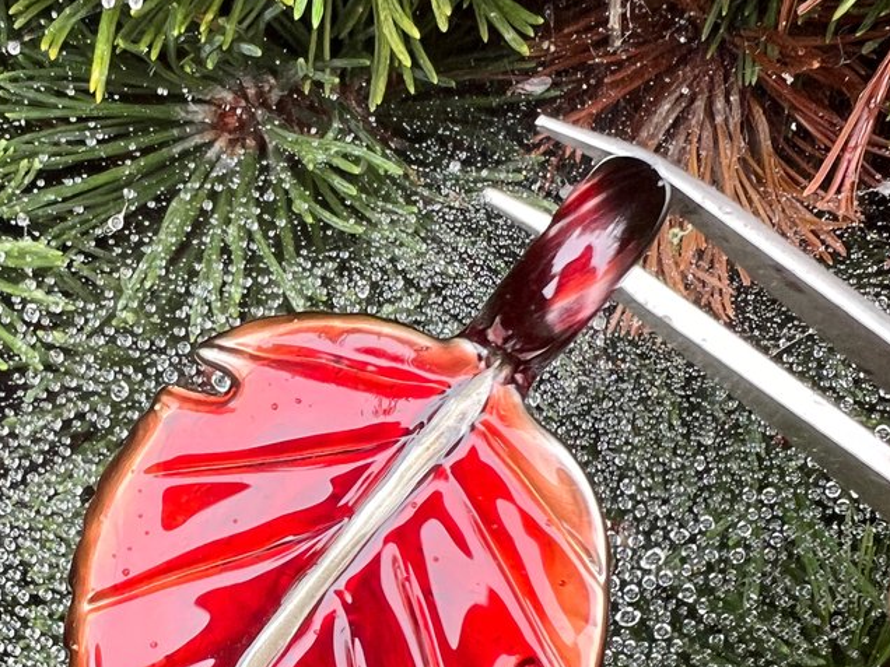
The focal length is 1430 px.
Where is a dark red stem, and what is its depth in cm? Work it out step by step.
Pixel: (571, 266)
Opposite edges: (503, 353), (651, 167)
Apparent size = sqrt((651 - 503)^2 + (353 - 167)^2) = 238 px
Real size: about 1.5 cm
Depth = focal length * real size / apparent size = 1430 * 1.5 / 238 = 9.0 cm
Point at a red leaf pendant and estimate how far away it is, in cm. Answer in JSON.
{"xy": [343, 575], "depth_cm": 9.3}
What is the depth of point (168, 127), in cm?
11.3
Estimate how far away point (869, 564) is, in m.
0.125
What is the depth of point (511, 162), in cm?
11.6
